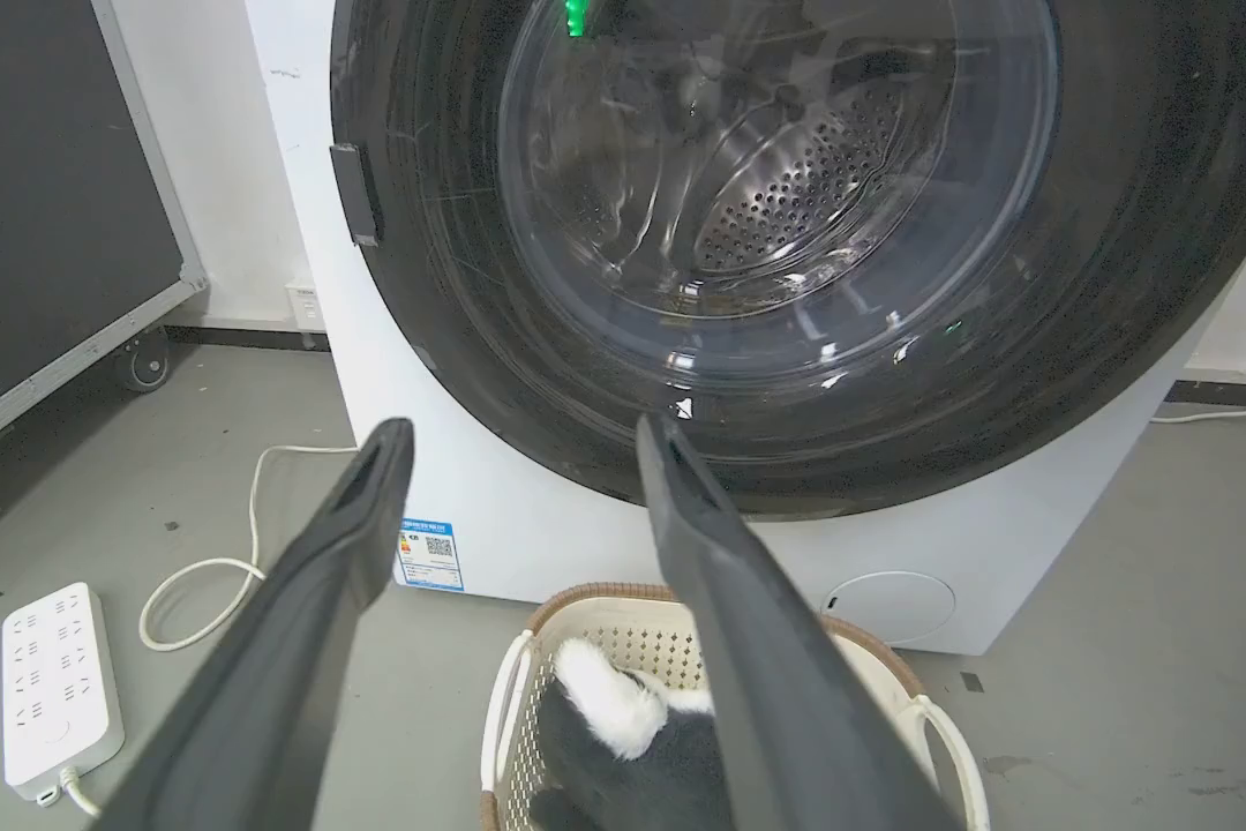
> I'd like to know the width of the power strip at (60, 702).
About 11.2 cm, judging by the image.
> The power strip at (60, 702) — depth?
It's about 54.1 cm away.
